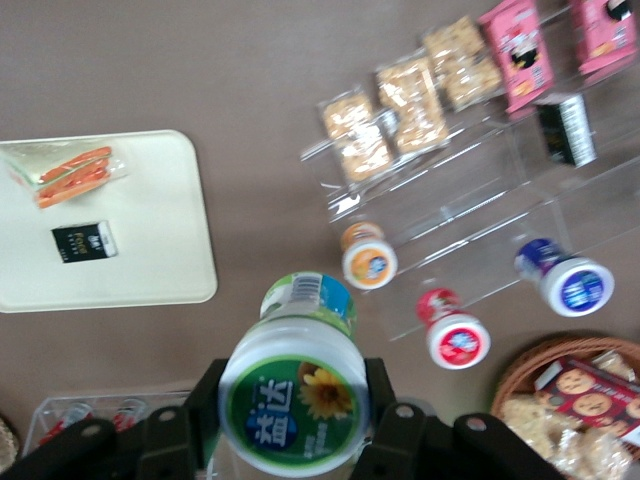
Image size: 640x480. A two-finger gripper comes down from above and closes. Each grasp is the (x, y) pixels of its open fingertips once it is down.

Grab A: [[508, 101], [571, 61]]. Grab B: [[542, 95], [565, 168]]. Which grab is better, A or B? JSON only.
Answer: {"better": "B", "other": "misses"}

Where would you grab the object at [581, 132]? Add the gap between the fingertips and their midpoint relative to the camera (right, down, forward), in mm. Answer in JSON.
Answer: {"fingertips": [[553, 90], [567, 167]], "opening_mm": 89, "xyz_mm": [263, -123, 426]}

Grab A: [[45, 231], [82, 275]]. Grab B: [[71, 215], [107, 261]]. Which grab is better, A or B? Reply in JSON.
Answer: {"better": "B", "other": "slips"}

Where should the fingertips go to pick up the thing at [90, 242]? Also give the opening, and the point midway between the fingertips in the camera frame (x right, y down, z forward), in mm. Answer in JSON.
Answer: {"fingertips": [[81, 215], [95, 261]], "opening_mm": 75, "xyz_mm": [-361, -3, 585]}

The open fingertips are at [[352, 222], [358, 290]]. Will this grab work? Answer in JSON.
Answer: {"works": true}

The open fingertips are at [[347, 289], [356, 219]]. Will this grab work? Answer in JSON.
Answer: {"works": true}

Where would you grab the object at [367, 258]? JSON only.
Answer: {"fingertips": [[334, 264], [400, 247]]}

